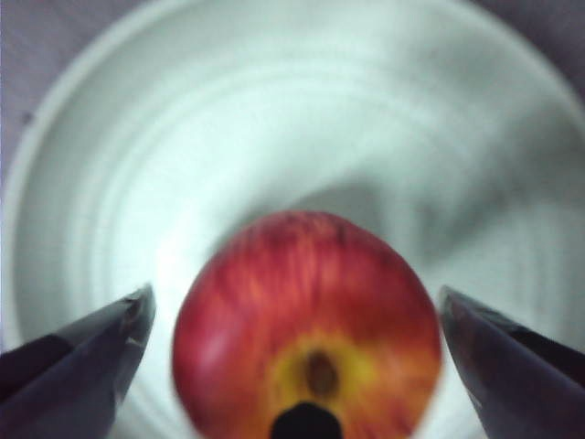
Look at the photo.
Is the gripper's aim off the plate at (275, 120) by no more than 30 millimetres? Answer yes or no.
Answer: no
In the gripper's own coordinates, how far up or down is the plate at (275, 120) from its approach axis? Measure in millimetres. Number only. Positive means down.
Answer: -52
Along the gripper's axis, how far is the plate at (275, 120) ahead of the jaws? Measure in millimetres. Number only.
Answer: 32
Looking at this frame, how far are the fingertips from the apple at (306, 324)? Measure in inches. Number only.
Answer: 2.0
